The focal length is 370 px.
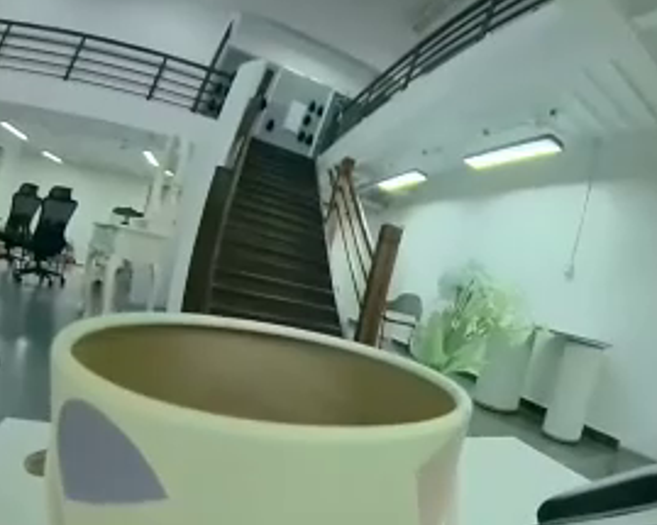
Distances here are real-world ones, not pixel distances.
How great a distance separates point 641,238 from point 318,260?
3.038 metres

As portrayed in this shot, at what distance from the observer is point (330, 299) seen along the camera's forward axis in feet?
12.081

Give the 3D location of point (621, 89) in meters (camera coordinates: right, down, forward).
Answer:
(1.837, -1.370, 2.010)

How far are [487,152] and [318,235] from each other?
6.714 ft

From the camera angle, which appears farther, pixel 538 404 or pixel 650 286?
pixel 538 404

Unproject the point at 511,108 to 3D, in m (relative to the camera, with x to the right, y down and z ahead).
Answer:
(1.372, -1.351, 2.808)

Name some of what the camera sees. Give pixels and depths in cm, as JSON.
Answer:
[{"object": "bucket", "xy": [252, 489], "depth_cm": 8.2}]

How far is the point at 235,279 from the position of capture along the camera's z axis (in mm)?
3450

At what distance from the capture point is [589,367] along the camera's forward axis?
6.313 feet

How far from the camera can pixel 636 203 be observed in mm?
2138

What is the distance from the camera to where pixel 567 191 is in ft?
9.018

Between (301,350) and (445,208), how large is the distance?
4188 millimetres

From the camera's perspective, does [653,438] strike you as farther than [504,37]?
No

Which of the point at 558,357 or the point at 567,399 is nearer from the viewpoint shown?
the point at 567,399

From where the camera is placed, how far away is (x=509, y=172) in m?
3.448

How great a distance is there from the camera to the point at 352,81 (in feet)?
19.023

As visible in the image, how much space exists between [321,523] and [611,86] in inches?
119.16

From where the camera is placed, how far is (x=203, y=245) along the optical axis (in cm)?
280.6
